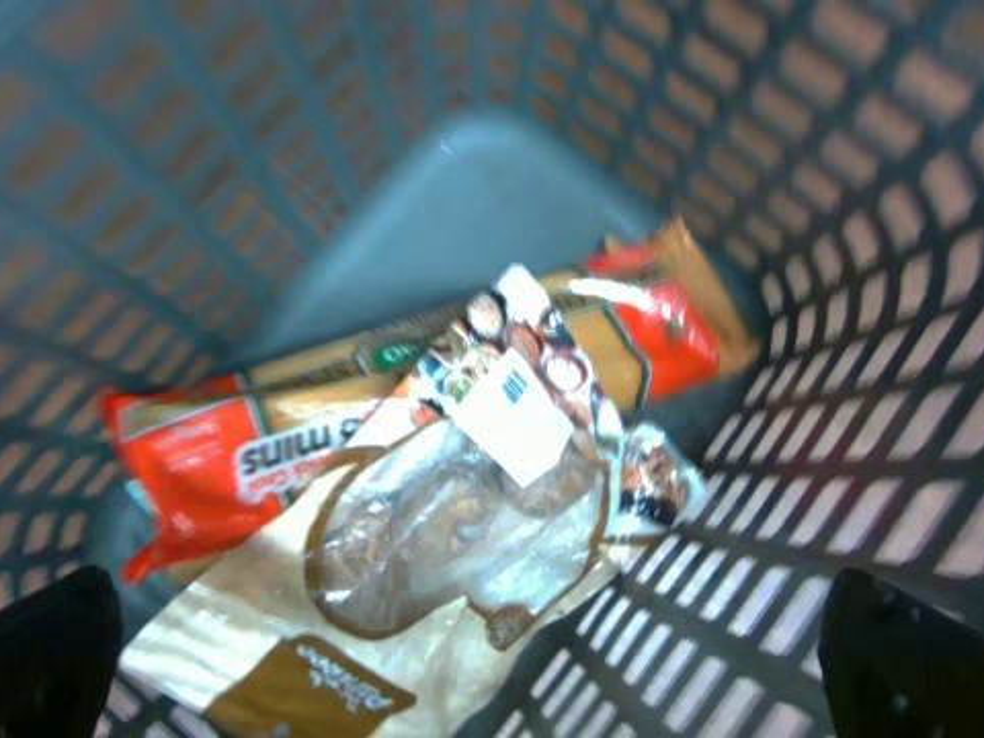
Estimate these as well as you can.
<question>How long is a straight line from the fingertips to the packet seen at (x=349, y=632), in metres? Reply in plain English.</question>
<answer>It's 0.209 meters.</answer>
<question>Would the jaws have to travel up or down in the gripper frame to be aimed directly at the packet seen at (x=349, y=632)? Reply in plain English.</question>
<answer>Move down.</answer>
